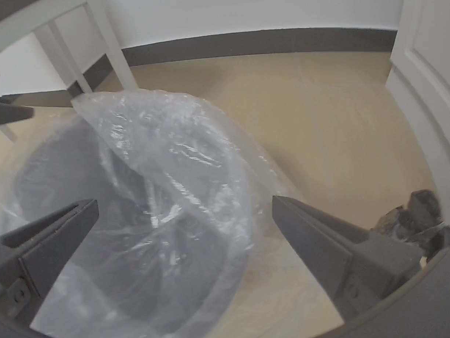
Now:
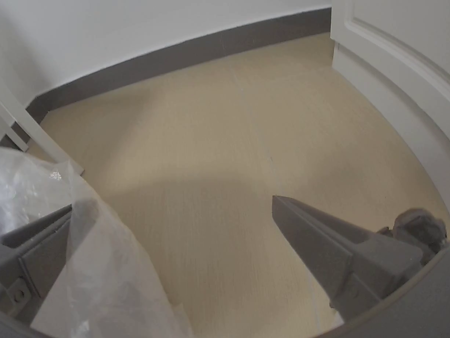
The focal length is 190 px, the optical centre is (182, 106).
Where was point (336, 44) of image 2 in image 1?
[393, 66]
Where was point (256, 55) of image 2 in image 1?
[321, 58]
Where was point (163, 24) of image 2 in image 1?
[245, 11]
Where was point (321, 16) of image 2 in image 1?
[387, 37]
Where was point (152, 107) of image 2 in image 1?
[223, 83]
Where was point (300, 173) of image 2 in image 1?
[343, 163]
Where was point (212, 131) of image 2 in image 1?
[277, 114]
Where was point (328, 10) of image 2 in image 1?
[394, 33]
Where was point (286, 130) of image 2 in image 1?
[338, 127]
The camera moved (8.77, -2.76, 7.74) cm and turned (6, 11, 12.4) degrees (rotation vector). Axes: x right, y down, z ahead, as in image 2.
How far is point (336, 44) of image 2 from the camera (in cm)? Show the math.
In image 1: (393, 66)
Lens distortion: too large to triangulate
Depth by eye ≈ 37.1 cm
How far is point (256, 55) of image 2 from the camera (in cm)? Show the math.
In image 1: (321, 58)
Lens distortion: too large to triangulate
Depth by eye ≈ 58.0 cm
